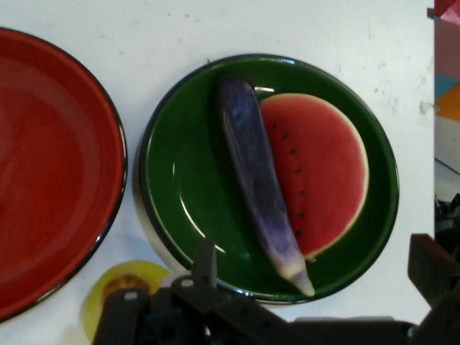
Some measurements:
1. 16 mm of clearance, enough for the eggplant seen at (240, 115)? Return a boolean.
false
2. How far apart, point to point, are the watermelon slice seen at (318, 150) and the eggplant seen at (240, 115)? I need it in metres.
0.072 m or so.
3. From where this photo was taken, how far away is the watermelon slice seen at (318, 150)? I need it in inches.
About 14.4 in from the camera.
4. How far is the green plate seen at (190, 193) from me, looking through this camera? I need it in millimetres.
Its depth is about 372 mm.
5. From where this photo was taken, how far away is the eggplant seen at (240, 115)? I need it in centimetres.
Maybe 36.5 cm.
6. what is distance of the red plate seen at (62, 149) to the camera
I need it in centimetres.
It's about 36.5 cm away.
